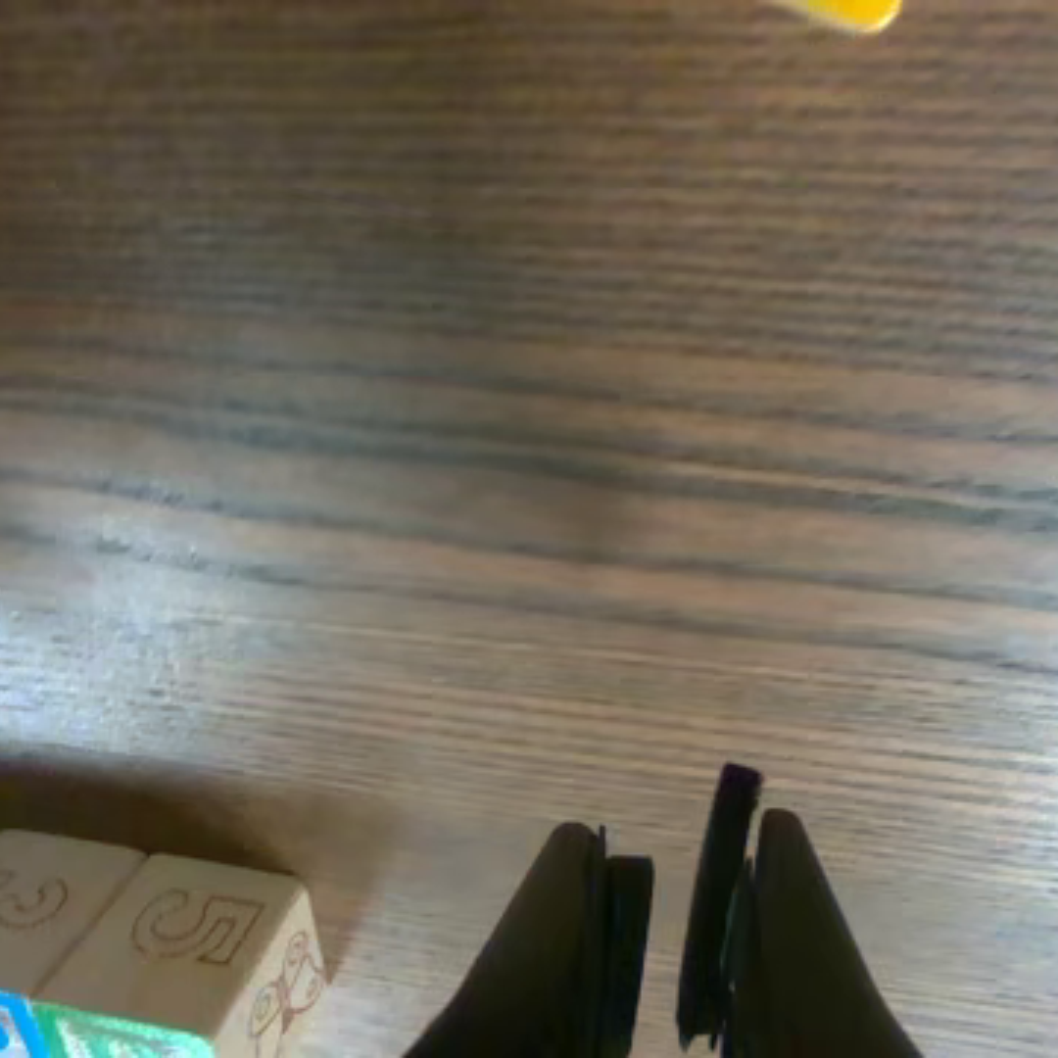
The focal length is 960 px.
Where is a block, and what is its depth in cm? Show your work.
Pixel: (192, 980)
Opposite edges: (72, 956), (318, 956)
Size in pixels = 318 - 72 = 246 px
Physical size ~ 3.9 cm
Depth = focal length * physical size / size in pixels = 960 * 3.9 / 246 = 15.2 cm
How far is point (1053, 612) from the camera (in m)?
0.115
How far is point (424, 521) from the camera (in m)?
0.127
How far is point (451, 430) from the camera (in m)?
0.120
